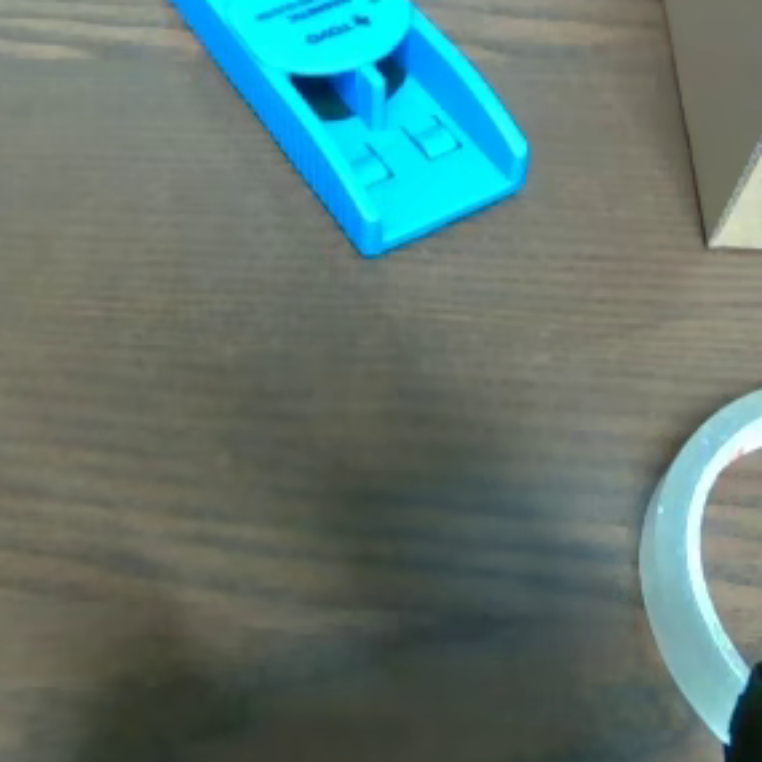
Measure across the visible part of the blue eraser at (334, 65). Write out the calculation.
Real span ≈ 5.3 cm
Endpoints: (263, 119), (413, 7)
Span in pixels = sqrt((413 - 263)^2 + (119 - 7)^2) = 187 px
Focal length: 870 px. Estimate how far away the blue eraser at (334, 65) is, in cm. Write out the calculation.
Distance from the camera = focal length * real span / span in pixels = 870 * 5.3 / 187 = 24.7 cm
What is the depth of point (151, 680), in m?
0.180
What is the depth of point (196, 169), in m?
0.254
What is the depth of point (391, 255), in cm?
23.4
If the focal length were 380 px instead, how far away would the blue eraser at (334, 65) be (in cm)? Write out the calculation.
Distance from the camera = focal length * real span / span in pixels = 380 * 5.3 / 187 = 10.8 cm
